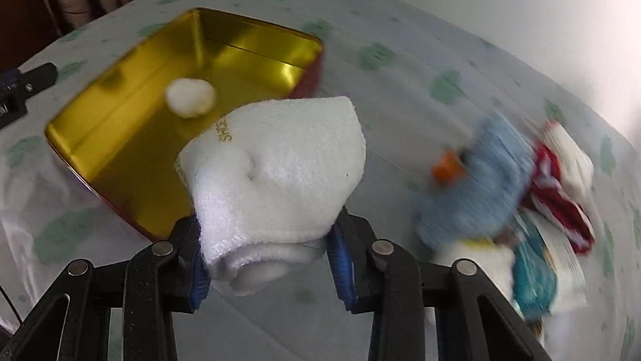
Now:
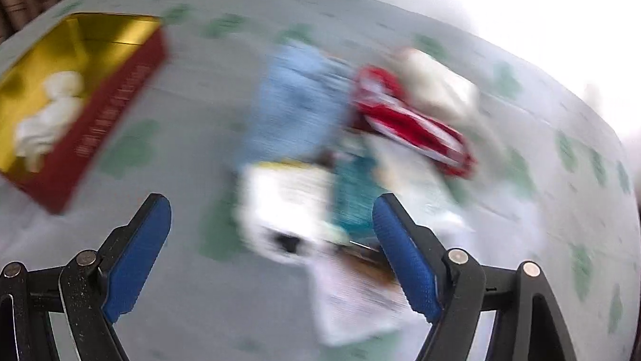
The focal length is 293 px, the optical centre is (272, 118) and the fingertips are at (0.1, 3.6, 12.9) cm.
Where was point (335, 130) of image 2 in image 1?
[514, 209]
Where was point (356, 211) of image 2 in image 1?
[532, 291]
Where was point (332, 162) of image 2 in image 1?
[512, 242]
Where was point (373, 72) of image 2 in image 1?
[546, 153]
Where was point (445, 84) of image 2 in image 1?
[578, 163]
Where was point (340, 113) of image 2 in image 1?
[520, 193]
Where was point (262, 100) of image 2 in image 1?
[474, 175]
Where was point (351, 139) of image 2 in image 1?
[519, 216]
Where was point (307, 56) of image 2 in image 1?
[513, 135]
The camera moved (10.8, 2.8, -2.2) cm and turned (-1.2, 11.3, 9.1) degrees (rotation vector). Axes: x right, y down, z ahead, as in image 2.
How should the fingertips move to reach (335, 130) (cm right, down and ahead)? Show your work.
In image 1: (514, 209)
Lens distortion: too large to triangulate
Depth ≈ 21.1 cm
Right of the camera = (x - centre x) * depth / focal length = (335 - 272) * 21.1 / 293 = 4.5 cm
Down from the camera = (y - centre y) * depth / focal length = (130 - 118) * 21.1 / 293 = 0.9 cm
From the fingertips = (right, down, depth) - fingertips = (4.5, 0.9, 21.1) - (0.1, 3.6, 12.9) = (4.4, -2.7, 8.2) cm
Between the fingers? no
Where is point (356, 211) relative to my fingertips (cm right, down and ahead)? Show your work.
In image 1: (532, 291)
Lens distortion: too large to triangulate
Depth ≈ 15.5 cm
Right of the camera ≈ 4.8 cm
Down from the camera ≈ 5.3 cm
From the fingertips = (right, down, depth) - fingertips = (4.8, 5.3, 15.5) - (0.1, 3.6, 12.9) = (4.7, 1.7, 2.6) cm
Between the fingers? no
